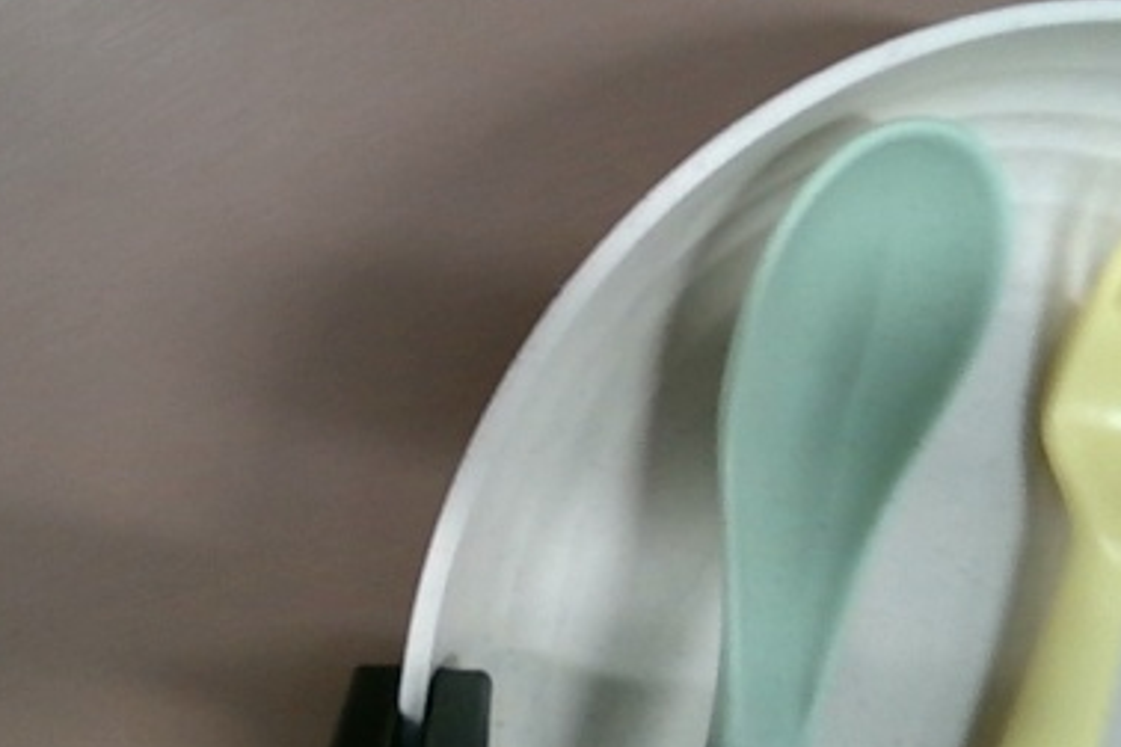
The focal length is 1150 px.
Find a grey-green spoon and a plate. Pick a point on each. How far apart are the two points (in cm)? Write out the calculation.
Grey-green spoon: at (873, 291), depth ≈ 16.7 cm
Plate: at (570, 484), depth ≈ 16.8 cm
Difference across the image ≈ 5.2 cm
Depth difference = 16.8 − 16.7 = 0.1 cm
Total distance = √(difference across the image² + depth difference²) = √(5.2² + 0.1²) = 5.2 cm
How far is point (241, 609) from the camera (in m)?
0.18
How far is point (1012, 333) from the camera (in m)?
0.18
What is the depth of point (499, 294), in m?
0.18
